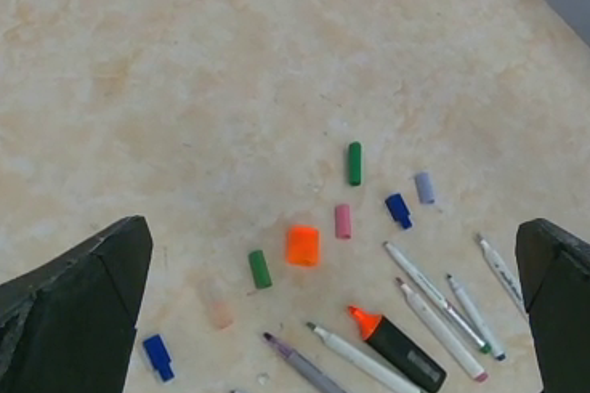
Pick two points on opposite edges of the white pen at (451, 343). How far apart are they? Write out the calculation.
True size: about 11.3 cm
Edge pixels: (396, 278), (483, 381)
Size in the image = sqrt((483 - 396)^2 + (381 - 278)^2) = 135 px
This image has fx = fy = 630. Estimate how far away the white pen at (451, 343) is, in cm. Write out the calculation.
Distance from the camera = focal length * true size / size in the image = 630 * 11.3 / 135 = 52.7 cm
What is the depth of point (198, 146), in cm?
55.3
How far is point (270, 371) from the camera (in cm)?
48.4
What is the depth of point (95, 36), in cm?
57.1
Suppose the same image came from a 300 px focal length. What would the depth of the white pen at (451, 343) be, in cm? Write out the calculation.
Distance from the camera = focal length * true size / size in the image = 300 * 11.3 / 135 = 25.1 cm
